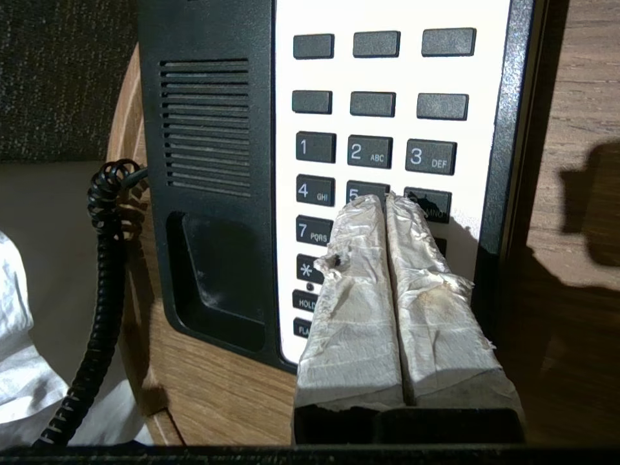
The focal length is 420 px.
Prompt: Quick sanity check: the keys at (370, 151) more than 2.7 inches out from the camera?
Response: Yes

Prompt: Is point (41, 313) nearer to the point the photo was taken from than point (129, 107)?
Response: No

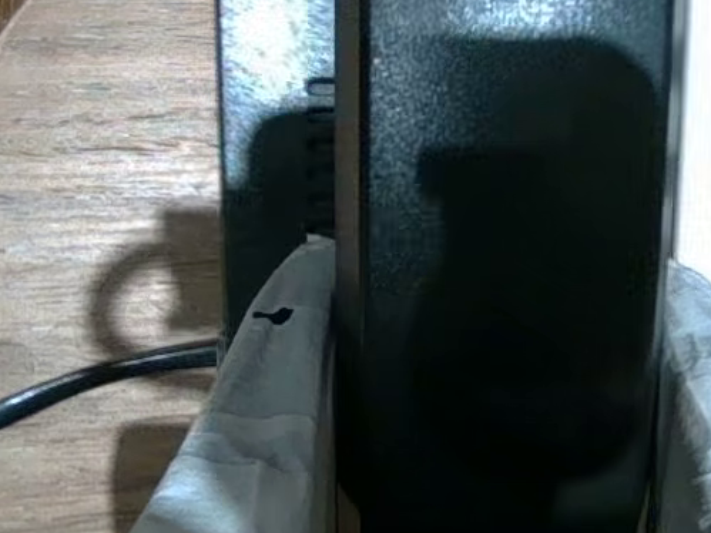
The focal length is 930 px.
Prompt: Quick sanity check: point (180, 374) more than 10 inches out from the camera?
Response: No

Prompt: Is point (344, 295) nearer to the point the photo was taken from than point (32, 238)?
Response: Yes

